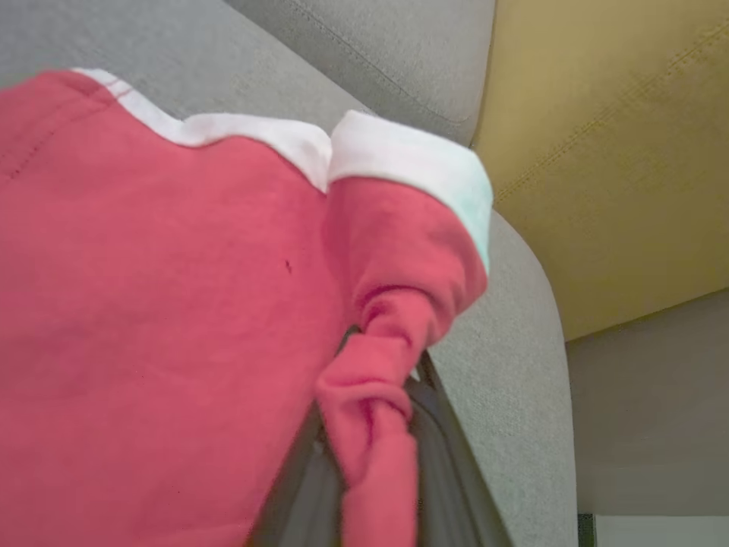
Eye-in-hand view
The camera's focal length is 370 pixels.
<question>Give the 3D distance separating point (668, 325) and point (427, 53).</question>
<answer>0.455 meters.</answer>
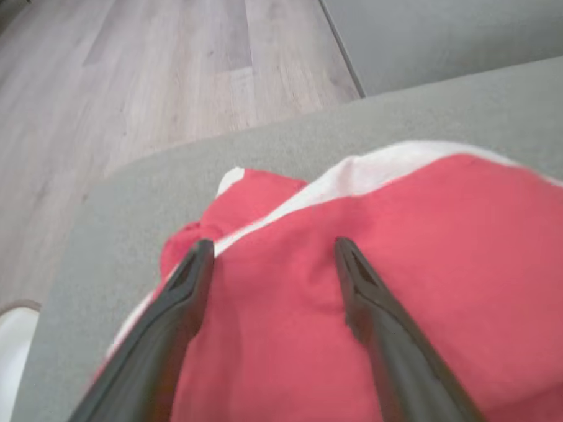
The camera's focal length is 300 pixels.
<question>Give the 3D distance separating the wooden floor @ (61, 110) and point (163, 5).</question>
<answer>0.699 meters.</answer>
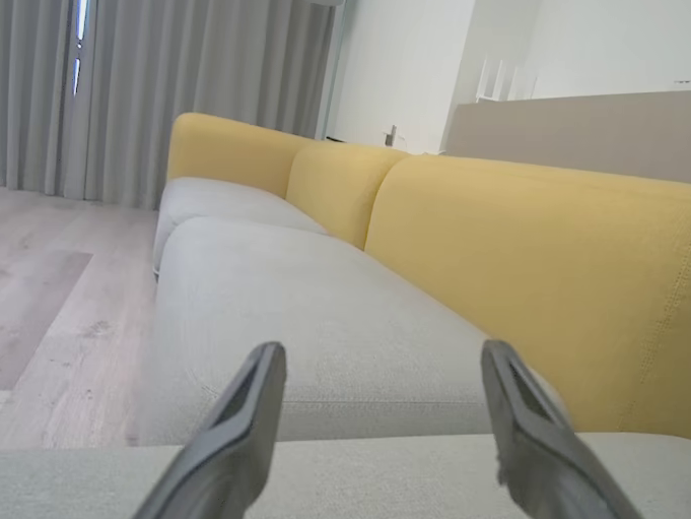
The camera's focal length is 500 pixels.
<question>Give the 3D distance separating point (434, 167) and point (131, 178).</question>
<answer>2.546 meters.</answer>
